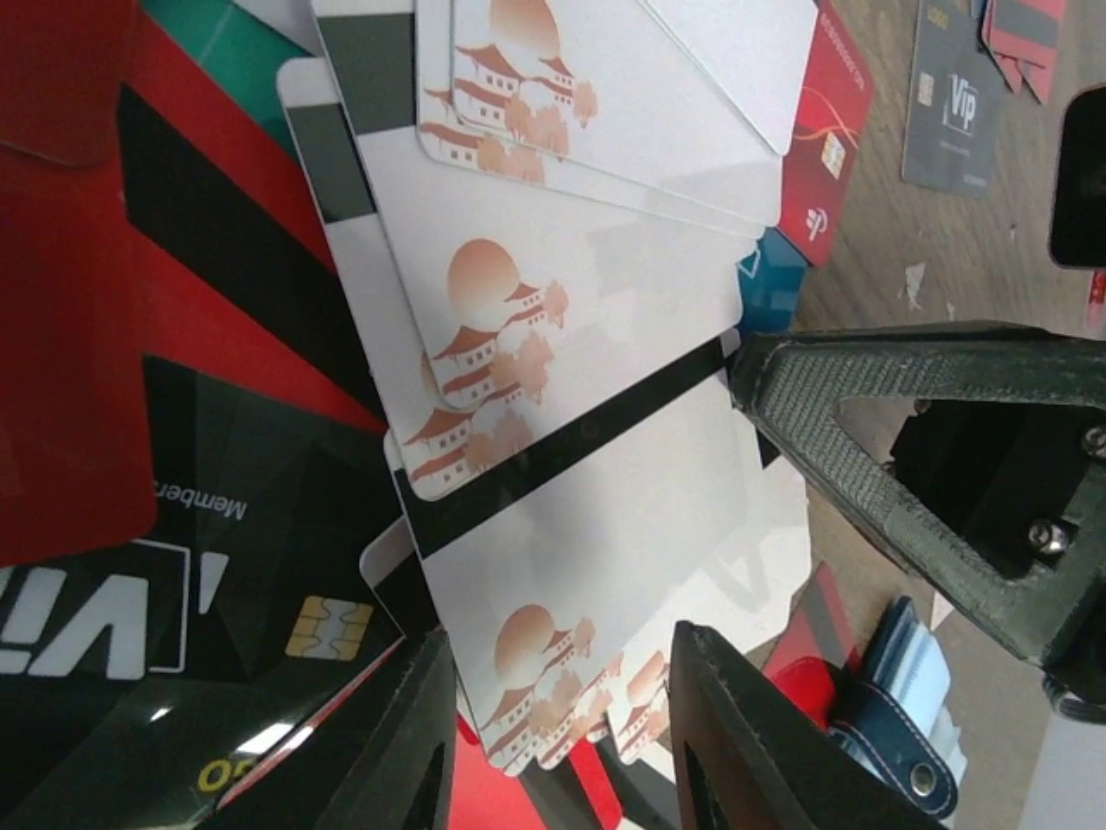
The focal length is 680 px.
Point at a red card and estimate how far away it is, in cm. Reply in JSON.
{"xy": [839, 87], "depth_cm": 16.8}
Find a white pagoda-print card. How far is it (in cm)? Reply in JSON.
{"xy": [584, 82], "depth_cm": 10.4}
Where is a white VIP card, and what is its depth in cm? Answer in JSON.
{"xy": [750, 44], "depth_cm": 13.4}
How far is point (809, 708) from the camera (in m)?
0.22
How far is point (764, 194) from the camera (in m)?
0.15
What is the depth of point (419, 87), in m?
0.08
